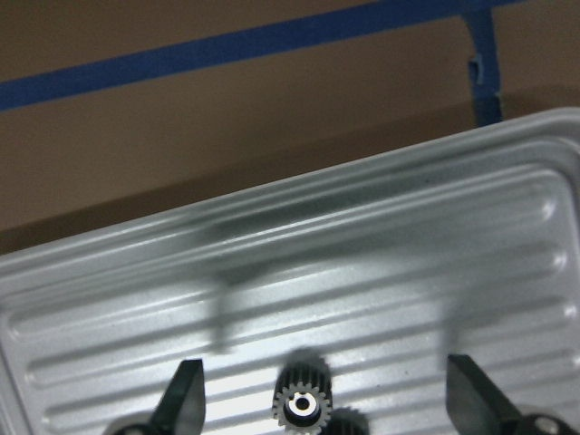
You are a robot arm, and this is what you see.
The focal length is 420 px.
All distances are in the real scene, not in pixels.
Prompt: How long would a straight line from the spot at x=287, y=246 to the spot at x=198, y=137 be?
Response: About 0.052 m.

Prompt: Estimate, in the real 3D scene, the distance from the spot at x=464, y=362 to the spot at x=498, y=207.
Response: About 0.055 m.

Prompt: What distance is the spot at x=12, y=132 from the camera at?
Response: About 0.158 m.

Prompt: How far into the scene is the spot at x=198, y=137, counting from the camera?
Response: About 0.154 m.

